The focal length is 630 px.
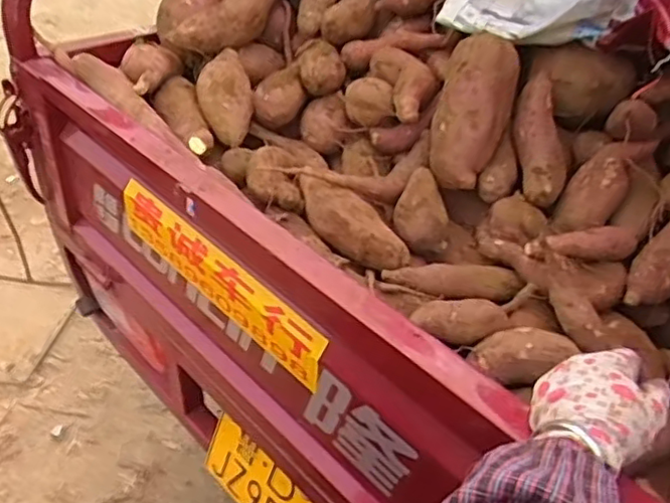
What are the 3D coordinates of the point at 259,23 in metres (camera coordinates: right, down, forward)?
(-0.140, -0.419, 1.164)

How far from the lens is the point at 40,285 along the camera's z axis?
88.95 inches

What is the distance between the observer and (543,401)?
0.476 m

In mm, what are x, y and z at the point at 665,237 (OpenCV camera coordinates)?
(381, -16, 729)

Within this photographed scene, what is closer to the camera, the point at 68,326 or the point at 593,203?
the point at 593,203

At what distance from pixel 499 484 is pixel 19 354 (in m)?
1.881

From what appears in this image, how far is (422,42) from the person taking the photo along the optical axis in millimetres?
1074

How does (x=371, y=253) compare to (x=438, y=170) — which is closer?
(x=371, y=253)

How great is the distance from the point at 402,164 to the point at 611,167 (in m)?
0.272

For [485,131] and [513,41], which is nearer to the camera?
[485,131]

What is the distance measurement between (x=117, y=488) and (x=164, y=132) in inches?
40.11

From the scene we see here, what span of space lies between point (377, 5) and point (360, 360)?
31.34 inches

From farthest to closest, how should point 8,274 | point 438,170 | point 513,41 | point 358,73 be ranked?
point 8,274
point 358,73
point 513,41
point 438,170

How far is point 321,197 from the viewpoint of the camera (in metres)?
0.818

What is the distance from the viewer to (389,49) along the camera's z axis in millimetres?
1049

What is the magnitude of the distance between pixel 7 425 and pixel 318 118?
4.080 feet

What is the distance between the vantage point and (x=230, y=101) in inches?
38.49

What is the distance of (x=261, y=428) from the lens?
2.766ft

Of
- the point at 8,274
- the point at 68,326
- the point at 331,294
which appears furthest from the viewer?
the point at 8,274

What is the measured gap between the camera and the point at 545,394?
47.9 cm

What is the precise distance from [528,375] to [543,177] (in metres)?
0.272

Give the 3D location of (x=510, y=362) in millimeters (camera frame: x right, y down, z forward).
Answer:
(183, 116, 659)

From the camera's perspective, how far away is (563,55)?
911 mm
